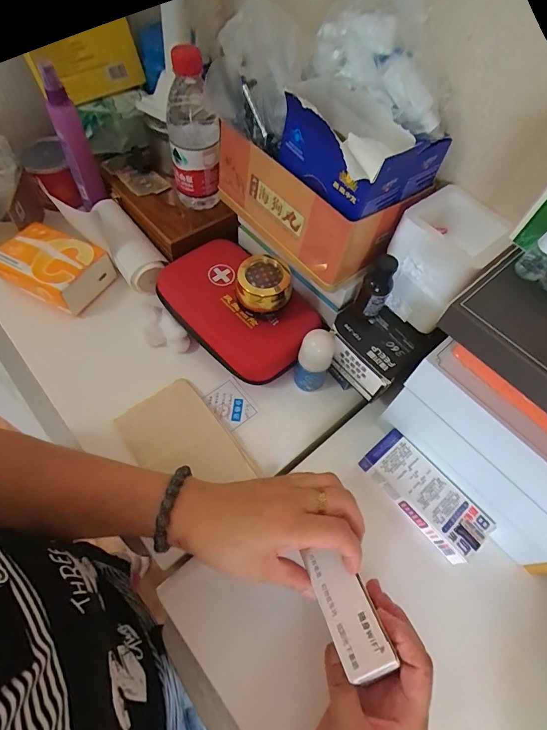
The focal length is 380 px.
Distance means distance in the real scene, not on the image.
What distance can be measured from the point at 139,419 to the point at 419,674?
13.39 inches

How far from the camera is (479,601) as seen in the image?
389 mm

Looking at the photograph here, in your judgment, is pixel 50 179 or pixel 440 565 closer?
pixel 440 565

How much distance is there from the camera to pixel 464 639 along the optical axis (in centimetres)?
37.7

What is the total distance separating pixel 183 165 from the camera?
0.459 m

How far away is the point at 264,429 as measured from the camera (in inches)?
17.81

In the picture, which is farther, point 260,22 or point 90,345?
point 90,345

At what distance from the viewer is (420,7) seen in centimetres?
29.0

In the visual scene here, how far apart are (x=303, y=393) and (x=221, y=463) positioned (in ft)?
0.430

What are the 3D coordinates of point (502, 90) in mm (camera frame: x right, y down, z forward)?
(192, -229, 320)

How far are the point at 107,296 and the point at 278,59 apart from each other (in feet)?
1.103

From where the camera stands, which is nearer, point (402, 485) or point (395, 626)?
point (395, 626)

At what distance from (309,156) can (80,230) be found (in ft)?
1.124

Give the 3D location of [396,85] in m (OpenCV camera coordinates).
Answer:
(0.100, -0.229, 0.313)

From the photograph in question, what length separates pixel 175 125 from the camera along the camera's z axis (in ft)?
1.376

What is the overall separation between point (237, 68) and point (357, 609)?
459 millimetres

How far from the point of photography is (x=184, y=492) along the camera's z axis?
30.3 cm

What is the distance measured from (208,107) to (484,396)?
418 mm

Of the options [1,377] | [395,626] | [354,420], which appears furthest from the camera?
[1,377]

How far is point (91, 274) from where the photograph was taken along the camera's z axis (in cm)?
49.3

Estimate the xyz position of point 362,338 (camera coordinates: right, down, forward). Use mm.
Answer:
(96, -29, 414)

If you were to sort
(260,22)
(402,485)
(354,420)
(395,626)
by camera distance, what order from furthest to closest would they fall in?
(354,420)
(402,485)
(260,22)
(395,626)

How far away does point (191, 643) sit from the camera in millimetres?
358
